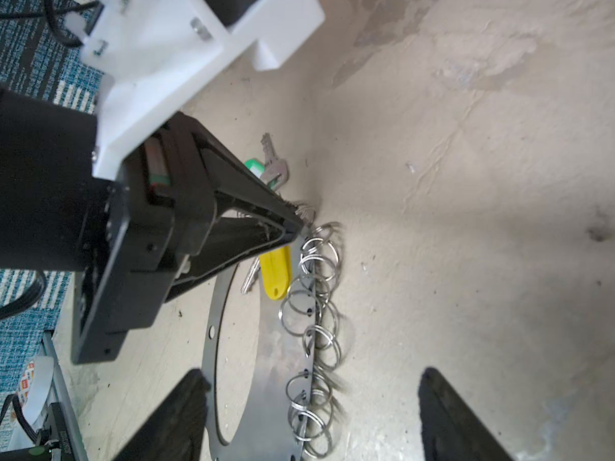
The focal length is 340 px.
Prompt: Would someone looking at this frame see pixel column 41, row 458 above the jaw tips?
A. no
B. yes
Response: A. no

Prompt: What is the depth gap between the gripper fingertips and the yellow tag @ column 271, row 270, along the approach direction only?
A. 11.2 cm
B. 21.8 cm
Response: A. 11.2 cm

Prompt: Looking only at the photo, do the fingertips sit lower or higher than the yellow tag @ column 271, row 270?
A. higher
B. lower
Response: B. lower

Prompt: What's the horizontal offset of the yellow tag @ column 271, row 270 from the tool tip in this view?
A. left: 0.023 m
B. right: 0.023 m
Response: A. left: 0.023 m

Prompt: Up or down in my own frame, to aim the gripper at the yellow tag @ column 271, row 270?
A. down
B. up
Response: A. down

